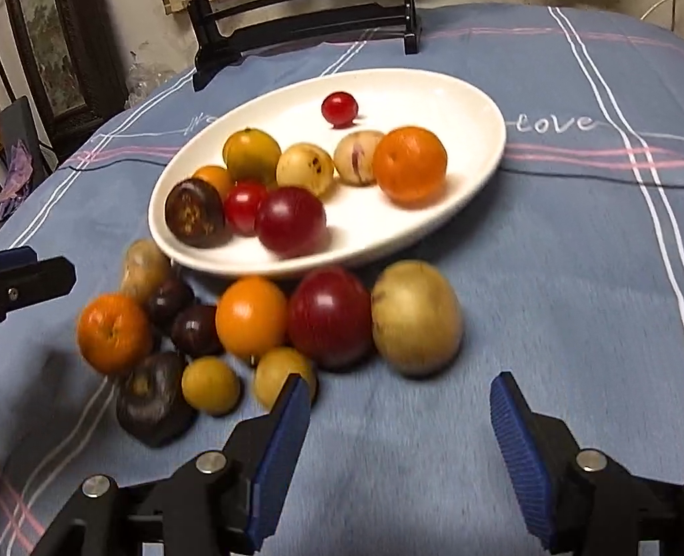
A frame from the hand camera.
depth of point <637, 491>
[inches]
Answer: Estimated at 2.2 in.
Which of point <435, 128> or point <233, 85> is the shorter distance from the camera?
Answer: Should be point <435, 128>.
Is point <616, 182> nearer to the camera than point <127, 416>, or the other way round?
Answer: Point <127, 416> is nearer the lens.
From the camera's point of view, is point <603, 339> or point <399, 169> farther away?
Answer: Point <399, 169> is the farther one.
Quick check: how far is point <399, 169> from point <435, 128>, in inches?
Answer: approx 3.9 in
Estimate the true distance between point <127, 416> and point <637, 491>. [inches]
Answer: roughly 7.7 in
